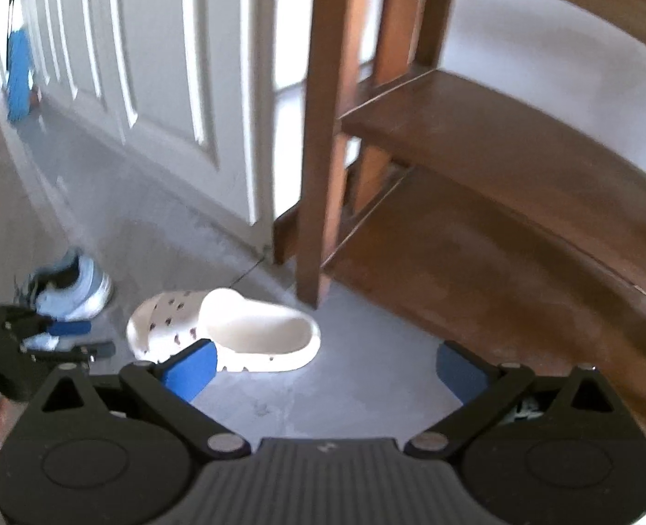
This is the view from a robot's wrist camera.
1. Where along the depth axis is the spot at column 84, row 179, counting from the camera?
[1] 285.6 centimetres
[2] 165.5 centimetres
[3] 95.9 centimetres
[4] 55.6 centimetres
4
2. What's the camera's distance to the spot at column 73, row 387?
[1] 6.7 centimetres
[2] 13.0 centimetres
1
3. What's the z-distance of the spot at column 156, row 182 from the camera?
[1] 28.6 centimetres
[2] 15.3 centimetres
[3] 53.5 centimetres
3
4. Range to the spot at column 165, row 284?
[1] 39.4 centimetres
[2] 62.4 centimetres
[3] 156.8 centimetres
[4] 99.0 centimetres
1
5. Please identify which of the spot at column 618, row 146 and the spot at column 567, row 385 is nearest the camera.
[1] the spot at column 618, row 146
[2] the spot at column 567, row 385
2
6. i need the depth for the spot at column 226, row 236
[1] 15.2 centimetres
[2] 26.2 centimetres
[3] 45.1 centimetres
3
